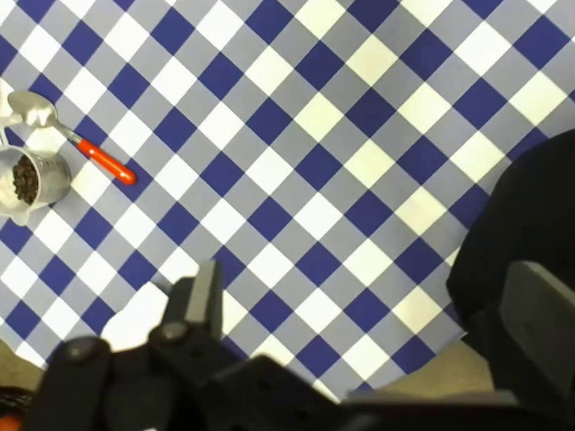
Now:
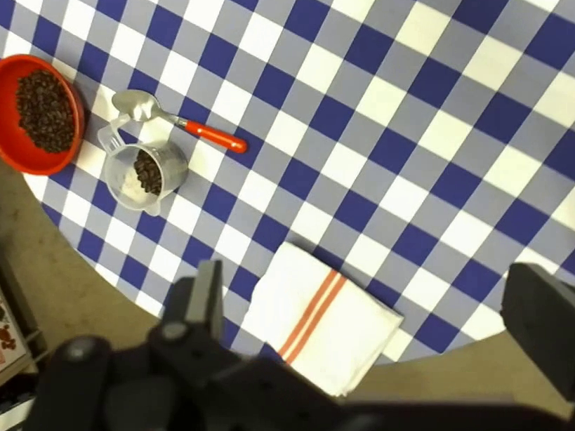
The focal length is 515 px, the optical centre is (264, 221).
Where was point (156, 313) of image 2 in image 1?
out of view
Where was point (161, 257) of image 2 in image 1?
[16, 270]
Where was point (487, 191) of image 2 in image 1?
[344, 278]
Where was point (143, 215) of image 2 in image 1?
[9, 222]
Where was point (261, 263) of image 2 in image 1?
[121, 298]
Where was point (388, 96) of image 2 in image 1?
[278, 167]
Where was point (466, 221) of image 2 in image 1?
[321, 298]
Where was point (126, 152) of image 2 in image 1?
[7, 153]
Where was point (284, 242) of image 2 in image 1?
[149, 282]
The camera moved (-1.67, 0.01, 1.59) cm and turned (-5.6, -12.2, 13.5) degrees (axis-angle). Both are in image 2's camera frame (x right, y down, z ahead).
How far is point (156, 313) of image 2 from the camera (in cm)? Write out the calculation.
Match in image 1: out of view, so can't triangulate
Depth by eye ≈ 78.3 cm
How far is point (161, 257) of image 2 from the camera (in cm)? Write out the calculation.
Match in image 1: (16, 270)
Lens distortion: small
Corrected for the turn = (16, 270) rotated by (5.6, 12.2, -13.5) degrees = (152, 258)
Parallax in x = 152 − 161 = -9 px, too small to triangulate
Depth by eye ≈ 74.8 cm
